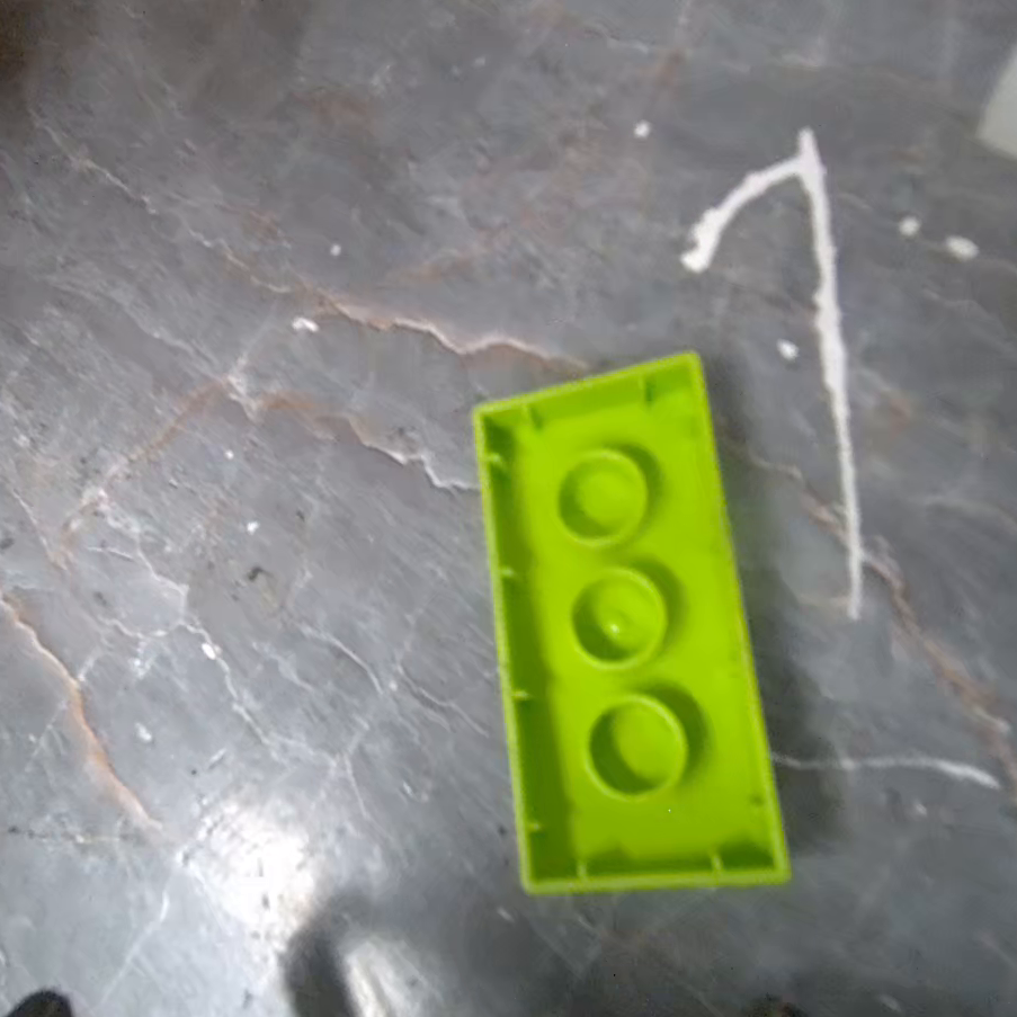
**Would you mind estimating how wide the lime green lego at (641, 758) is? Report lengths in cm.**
I'd put it at 3.2 cm.

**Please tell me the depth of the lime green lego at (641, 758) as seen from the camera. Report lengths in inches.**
Its depth is about 3.9 in.

